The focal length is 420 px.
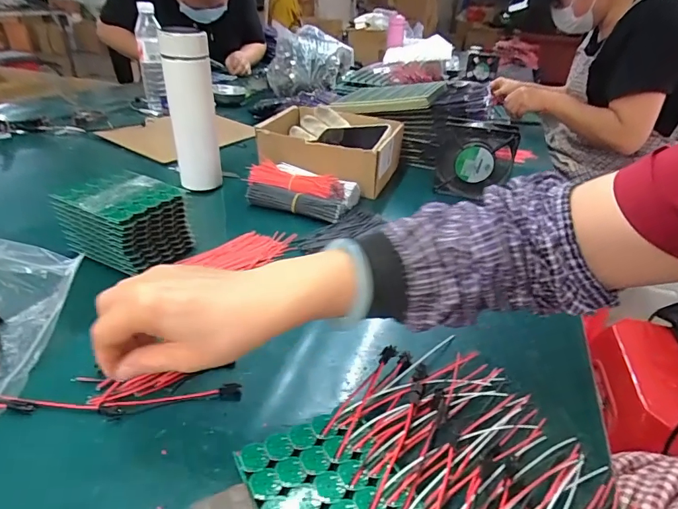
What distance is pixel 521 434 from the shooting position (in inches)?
12.72

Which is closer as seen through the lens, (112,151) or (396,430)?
(396,430)

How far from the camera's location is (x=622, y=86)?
39.86 inches

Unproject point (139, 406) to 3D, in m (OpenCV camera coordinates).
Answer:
(-0.159, 0.121, 0.339)

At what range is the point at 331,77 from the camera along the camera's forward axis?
1.294 meters

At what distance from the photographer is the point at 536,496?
0.907 ft

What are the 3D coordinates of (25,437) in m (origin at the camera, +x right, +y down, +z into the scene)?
(-0.227, 0.133, 0.310)

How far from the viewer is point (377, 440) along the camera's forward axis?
0.309 m

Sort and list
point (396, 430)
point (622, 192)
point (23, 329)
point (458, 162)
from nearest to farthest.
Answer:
1. point (622, 192)
2. point (396, 430)
3. point (23, 329)
4. point (458, 162)

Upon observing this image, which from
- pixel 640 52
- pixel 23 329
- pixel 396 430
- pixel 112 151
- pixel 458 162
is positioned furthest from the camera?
pixel 640 52

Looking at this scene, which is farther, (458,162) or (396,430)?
(458,162)

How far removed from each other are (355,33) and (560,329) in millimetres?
1903

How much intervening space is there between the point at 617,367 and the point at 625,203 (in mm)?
670

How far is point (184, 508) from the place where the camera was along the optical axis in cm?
27.4

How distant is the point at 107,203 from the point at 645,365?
0.908m

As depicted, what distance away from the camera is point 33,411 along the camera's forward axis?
32.7 centimetres

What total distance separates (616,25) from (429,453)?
1.171 meters

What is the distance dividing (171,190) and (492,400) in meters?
0.421

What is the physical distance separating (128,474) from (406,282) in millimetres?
234

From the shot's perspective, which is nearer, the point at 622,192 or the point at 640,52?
the point at 622,192

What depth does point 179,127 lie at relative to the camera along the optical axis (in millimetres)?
780

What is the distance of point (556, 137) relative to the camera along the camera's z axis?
123.2cm

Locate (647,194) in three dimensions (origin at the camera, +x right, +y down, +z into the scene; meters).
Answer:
(0.192, -0.037, 0.259)
